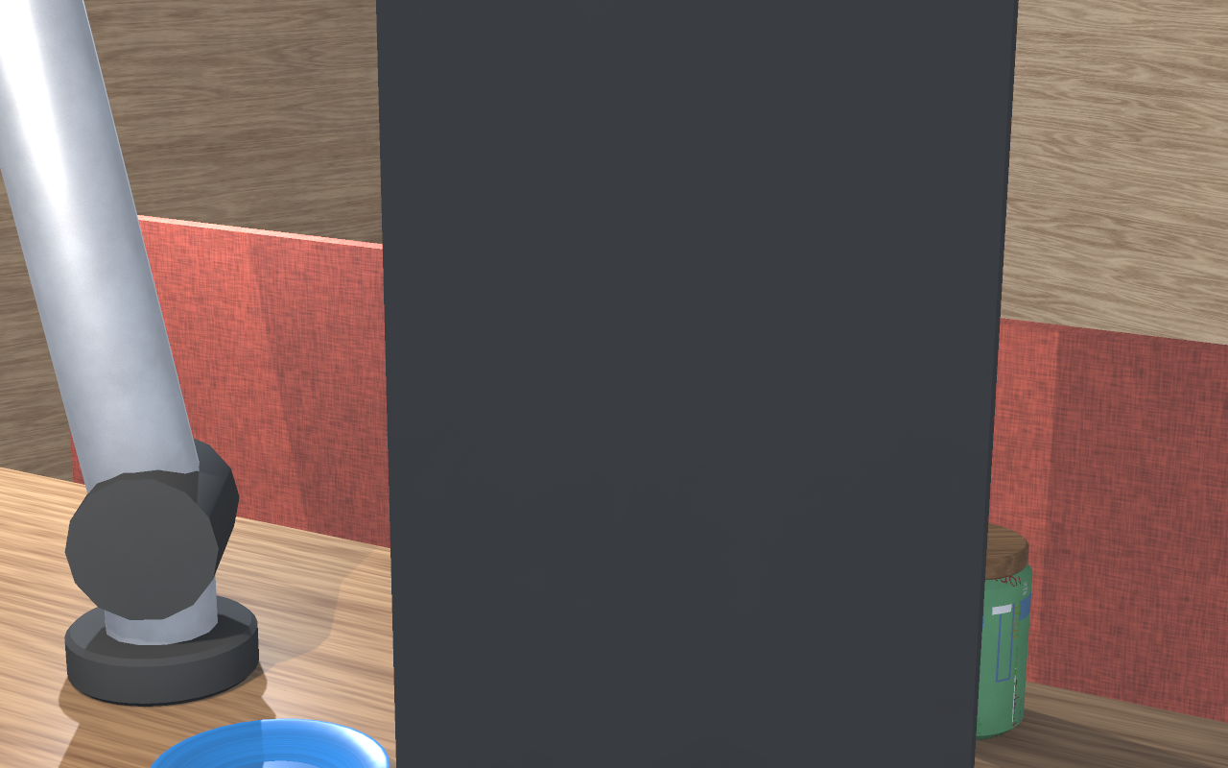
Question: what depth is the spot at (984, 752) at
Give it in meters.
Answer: Approximately 1.28 metres.

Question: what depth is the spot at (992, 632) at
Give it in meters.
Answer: Approximately 1.27 metres.

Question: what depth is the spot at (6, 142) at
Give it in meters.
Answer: Approximately 1.27 metres.

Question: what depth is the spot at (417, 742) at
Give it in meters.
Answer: Approximately 0.95 metres.

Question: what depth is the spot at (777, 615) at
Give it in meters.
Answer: Approximately 0.93 metres.

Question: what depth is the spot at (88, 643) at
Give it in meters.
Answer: Approximately 1.36 metres.

